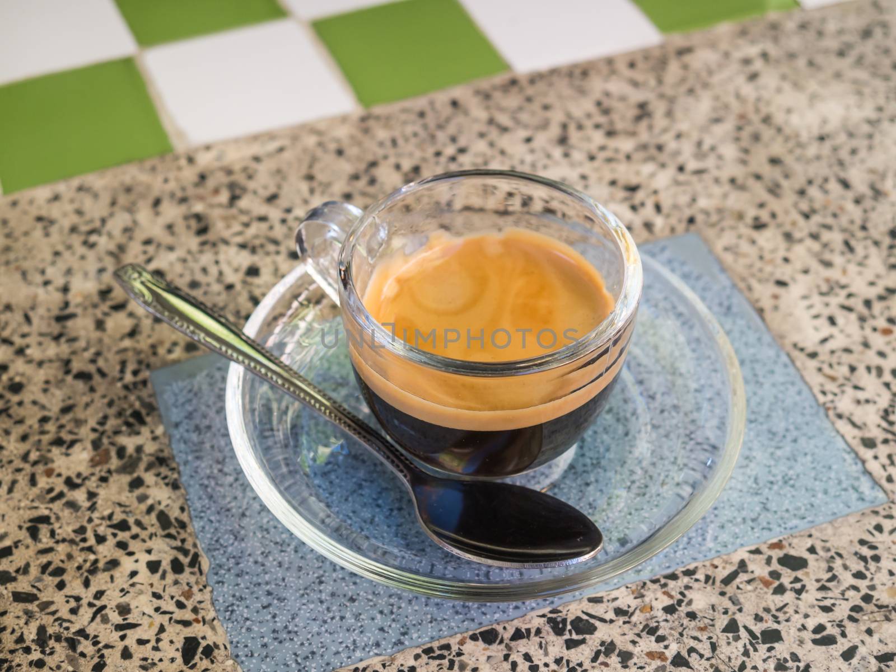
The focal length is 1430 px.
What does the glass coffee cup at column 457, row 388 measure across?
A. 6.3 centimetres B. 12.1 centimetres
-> A
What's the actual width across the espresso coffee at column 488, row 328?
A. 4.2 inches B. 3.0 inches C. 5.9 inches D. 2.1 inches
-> D
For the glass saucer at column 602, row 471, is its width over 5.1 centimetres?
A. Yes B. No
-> A
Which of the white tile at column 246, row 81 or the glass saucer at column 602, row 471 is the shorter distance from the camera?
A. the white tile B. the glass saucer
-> B
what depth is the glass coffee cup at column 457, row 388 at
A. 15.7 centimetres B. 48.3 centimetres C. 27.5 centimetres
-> C
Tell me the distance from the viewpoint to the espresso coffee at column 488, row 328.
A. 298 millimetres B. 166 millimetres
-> A
